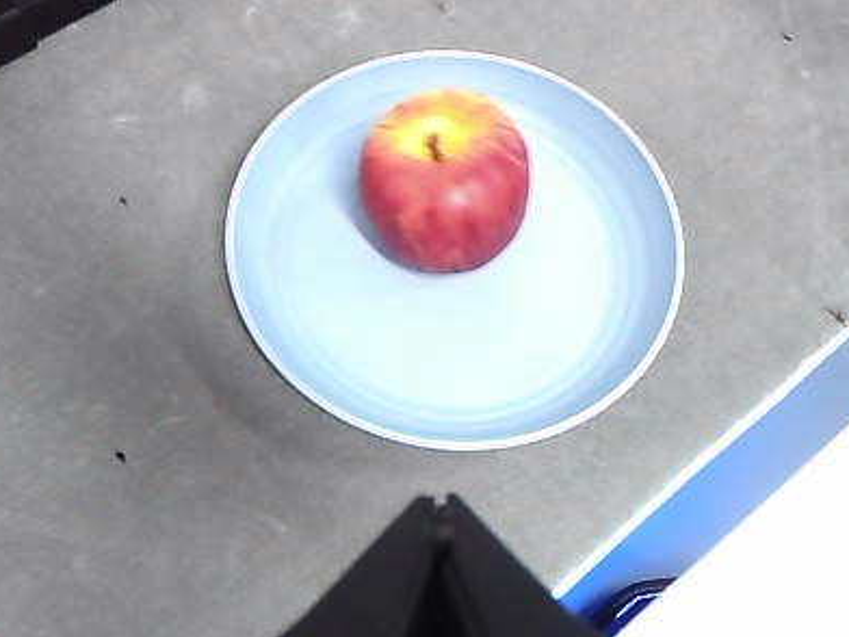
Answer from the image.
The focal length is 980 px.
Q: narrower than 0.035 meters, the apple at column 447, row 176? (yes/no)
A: No.
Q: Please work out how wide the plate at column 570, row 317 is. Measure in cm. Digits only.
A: 19.8
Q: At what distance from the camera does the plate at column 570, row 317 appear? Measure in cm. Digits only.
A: 43.4
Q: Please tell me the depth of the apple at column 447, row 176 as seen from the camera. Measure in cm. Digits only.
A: 41.1
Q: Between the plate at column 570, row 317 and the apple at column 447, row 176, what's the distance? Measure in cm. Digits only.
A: 8.4
